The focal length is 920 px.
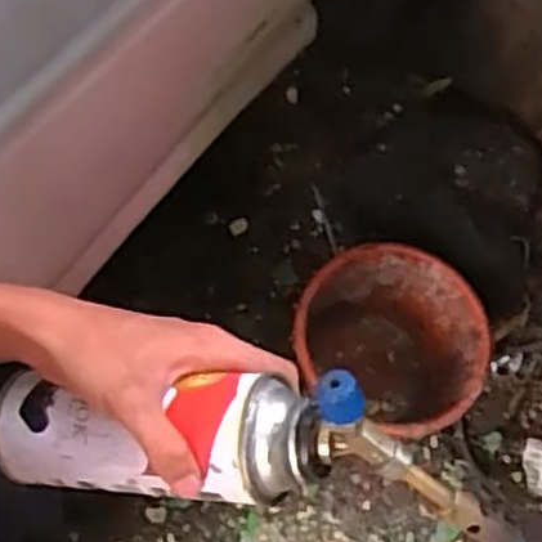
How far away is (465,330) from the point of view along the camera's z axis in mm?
1372

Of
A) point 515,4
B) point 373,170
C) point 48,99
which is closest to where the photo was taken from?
point 48,99

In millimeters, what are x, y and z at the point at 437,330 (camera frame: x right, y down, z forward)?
(251, 90, 1416)

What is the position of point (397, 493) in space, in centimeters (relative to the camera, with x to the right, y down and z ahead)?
(19.3, 34.2, 142.2)

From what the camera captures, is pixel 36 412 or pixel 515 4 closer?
pixel 36 412

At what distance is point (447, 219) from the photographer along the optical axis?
1.466 meters

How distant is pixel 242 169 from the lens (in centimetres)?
157.3

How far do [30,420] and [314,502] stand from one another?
0.978 meters

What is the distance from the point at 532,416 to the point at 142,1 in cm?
99.7

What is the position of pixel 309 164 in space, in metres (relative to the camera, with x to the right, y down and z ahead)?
(0.063, -0.176, 1.530)

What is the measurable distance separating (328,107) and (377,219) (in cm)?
21.6

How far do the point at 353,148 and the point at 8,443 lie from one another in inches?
43.60

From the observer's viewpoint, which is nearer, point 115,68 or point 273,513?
point 115,68

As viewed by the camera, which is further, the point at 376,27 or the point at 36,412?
the point at 376,27

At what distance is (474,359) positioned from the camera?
1.335 m

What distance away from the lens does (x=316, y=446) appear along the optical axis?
44.4cm

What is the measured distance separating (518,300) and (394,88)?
0.399 metres

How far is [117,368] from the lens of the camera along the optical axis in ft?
1.460

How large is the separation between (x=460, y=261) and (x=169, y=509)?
590 millimetres

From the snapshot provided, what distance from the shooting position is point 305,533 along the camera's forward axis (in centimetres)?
139.7

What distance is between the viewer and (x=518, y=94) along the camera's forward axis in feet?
4.871

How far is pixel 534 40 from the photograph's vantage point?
137.7 cm

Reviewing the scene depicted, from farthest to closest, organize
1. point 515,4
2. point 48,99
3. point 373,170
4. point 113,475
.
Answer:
point 373,170 > point 515,4 > point 48,99 > point 113,475
